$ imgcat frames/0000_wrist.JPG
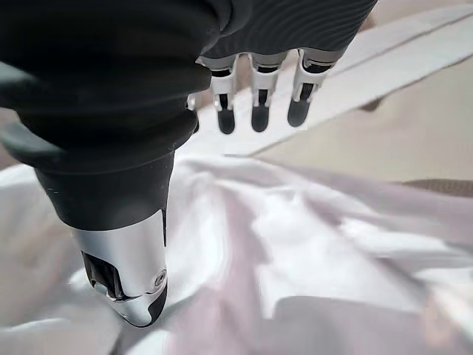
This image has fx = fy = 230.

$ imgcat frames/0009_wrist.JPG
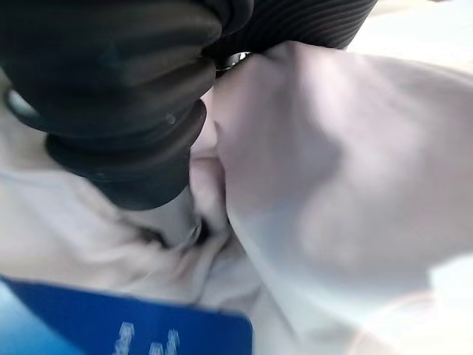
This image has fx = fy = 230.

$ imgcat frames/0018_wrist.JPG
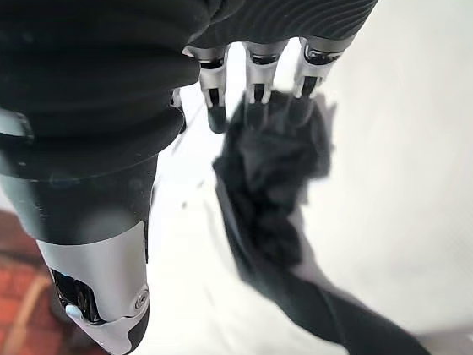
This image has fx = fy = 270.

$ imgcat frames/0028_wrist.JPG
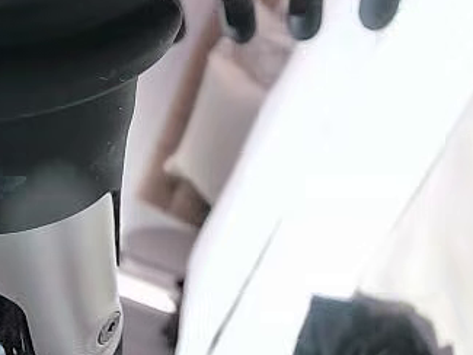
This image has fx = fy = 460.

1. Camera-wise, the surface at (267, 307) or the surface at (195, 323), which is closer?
The surface at (267, 307)
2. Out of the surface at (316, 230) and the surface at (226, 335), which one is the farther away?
The surface at (226, 335)
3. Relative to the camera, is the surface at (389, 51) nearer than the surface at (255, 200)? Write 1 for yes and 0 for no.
1
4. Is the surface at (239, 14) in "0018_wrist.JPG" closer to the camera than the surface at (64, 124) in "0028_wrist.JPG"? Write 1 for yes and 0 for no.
0
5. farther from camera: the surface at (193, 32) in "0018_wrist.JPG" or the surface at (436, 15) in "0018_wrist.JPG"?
The surface at (436, 15) in "0018_wrist.JPG"
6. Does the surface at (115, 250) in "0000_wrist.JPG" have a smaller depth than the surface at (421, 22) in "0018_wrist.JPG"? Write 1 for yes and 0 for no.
1
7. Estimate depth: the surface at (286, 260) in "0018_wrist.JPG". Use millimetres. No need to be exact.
356mm
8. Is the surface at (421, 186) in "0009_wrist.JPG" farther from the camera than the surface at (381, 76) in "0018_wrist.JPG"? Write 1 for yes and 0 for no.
0
